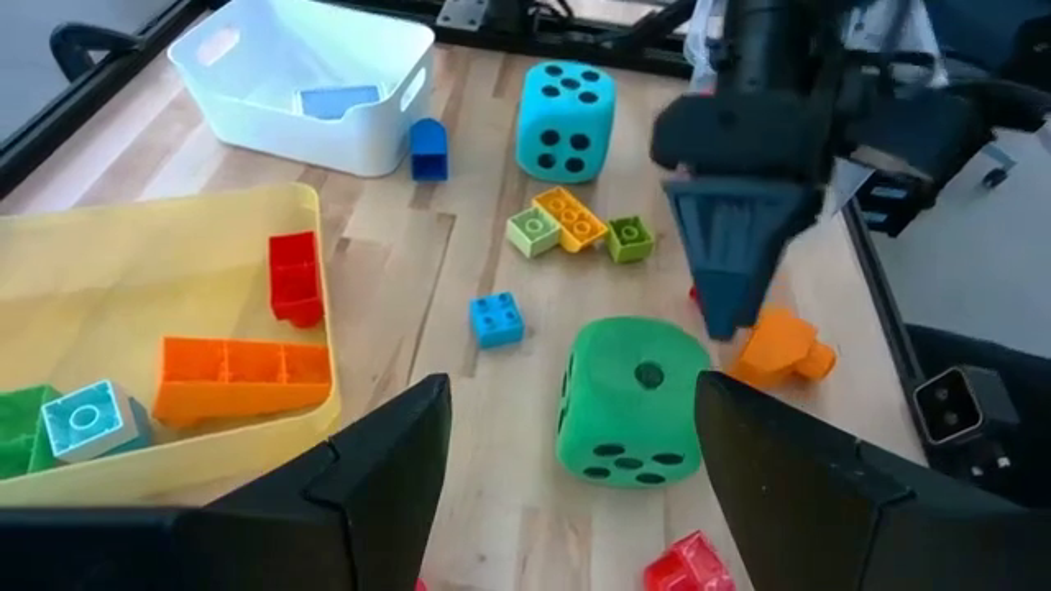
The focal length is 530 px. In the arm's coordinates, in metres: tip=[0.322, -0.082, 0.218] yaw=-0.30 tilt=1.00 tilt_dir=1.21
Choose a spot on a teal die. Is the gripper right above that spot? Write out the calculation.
Teal die: pixel (565, 120)
Where the gripper would land: (506, 587)
Gap right in the picture: about 0.035 m
Gap up in the picture: about 0.340 m
Picture right, in the arm's axes = (cos(yaw), sin(yaw)) = (cos(-0.30), sin(-0.30)) = (0.955, -0.296)
Picture up, in the arm's axes = (-sin(yaw), cos(yaw)) = (0.296, 0.955)
Move = gap right * picture right + gap up * picture up = 0.035 * (0.955, -0.296) + 0.340 * (0.296, 0.955) = (0.134, 0.314) m
Goal = tip + move = (0.322, -0.082) + (0.134, 0.314) = (0.456, 0.232) m
Distance to move = sqrt(0.134^2 + 0.314^2) = 0.341 m
Lined up (within 0.02 m)? 0.341 >= 0.02, so no
